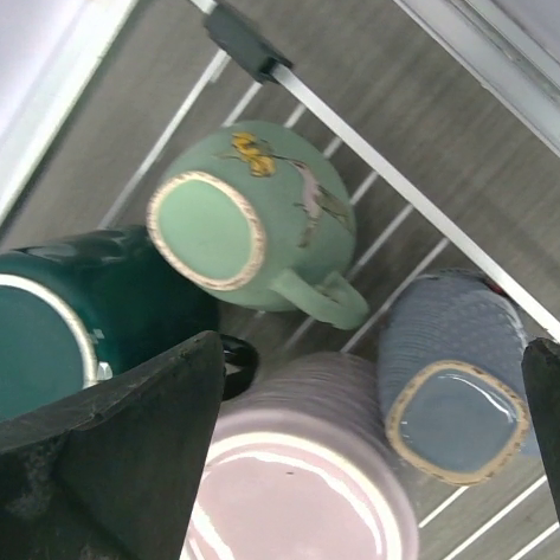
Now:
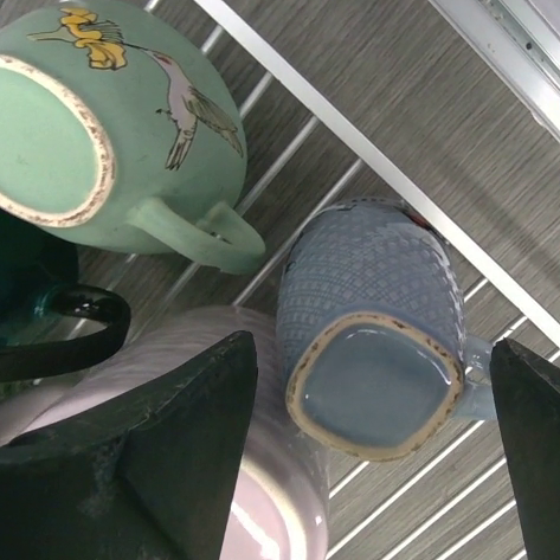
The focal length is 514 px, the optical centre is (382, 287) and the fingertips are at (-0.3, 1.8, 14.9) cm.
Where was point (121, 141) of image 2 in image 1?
[270, 228]
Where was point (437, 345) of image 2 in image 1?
[507, 388]
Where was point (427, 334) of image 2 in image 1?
[500, 380]
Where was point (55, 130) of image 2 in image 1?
[226, 221]
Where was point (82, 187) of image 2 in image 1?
[240, 261]
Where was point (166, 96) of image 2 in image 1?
[300, 193]
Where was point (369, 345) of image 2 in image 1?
[454, 387]
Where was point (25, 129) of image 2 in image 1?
[207, 221]
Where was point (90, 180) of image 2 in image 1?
[246, 256]
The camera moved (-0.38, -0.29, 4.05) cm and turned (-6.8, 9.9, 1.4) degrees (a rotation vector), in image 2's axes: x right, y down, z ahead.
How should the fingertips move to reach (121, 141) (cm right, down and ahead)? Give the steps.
Same point in image 1: (270, 228)
Lens distortion: small
Without the rotation = (270, 228) rotated by (6.8, -9.9, -1.4) degrees = (166, 164)
Parallax in x = 166 - 121 = 45 px
Pixels from centre = 166 - 382 = -216 px
Depth = (focal length · move right - pixels from centre · move ahead) / parallax = (514 · (-0.38) - (-216) · 4.05) / 45 = (-195.32 - (-874.8)) / 45 = 679.48 / 45 = 15.1 cm
Right of the camera = (x - centre x) · depth / focal length = (121 - 382) · 15.1 / 514 = -7.7 cm
Down from the camera = (y - centre y) · depth / focal length = (141 - 287) · 15.1 / 514 = -4.3 cm
Offset = (right, down, depth) - fingertips = (-7.7, -4.3, 15.1) - (-0.3, 1.8, 14.9) = (-7.4, -6.1, 0.2) cm
Between the fingers? no
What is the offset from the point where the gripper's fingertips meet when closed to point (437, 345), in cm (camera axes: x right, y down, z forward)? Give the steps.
Same point in image 1: (507, 388)
Lens distortion: small
Without the rotation = (507, 388) rotated by (6.8, -9.9, -1.4) degrees = (416, 322)
Parallax in y = 322 - 345 = -23 px
Pixels from centre = 322 - 287 = 35 px
Depth = (focal length · move down - pixels from centre · move ahead) / parallax = (514 · (-0.29) - 35 · 4.05) / (-23) = (-149.06 - 141.75) / (-23) = -290.81 / (-23) = 12.6 cm
Right of the camera = (x - centre x) · depth / focal length = (437 - 382) · 12.6 / 514 = 1.3 cm
Down from the camera = (y - centre y) · depth / focal length = (345 - 287) · 12.6 / 514 = 1.4 cm
Offset = (right, down, depth) - fingertips = (1.3, 1.4, 12.6) - (-0.3, 1.8, 14.9) = (1.6, -0.4, -2.3) cm
Between the fingers? no
